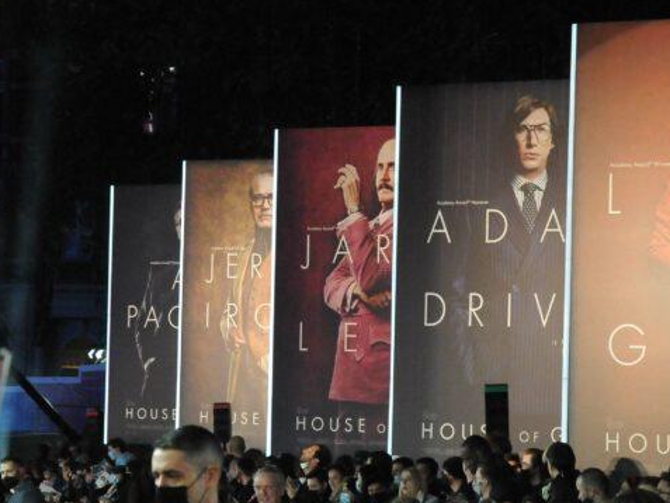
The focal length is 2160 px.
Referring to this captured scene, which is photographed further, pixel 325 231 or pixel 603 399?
pixel 325 231

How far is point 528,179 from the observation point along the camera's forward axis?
22438mm

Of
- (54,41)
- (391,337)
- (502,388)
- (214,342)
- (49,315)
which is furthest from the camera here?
(49,315)

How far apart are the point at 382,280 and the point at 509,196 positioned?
3697 mm

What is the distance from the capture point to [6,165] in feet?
251

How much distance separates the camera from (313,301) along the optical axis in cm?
2611

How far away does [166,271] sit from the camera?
103 feet

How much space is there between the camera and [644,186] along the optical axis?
1949 cm

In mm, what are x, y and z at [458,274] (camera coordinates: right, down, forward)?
(1299, 244, 22730)

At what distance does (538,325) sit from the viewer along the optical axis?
22383 mm

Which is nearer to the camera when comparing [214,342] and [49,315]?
[214,342]

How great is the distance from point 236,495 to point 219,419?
3.37 m

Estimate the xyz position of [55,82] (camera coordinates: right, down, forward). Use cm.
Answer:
(-613, -371, 4727)

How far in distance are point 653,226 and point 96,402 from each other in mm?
31644

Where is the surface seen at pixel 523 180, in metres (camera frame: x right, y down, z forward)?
(1.96, -0.74, 22.51)

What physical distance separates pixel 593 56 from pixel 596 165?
1005 mm

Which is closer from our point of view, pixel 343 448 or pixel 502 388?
pixel 502 388

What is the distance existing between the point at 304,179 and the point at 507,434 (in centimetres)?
756

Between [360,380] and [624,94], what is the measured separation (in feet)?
24.1

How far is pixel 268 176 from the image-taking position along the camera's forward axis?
95.7ft

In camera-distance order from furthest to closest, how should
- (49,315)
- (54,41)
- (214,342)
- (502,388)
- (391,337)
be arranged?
(49,315)
(54,41)
(214,342)
(391,337)
(502,388)

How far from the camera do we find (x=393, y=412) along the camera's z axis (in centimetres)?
2306

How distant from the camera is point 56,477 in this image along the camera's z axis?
27.8 m
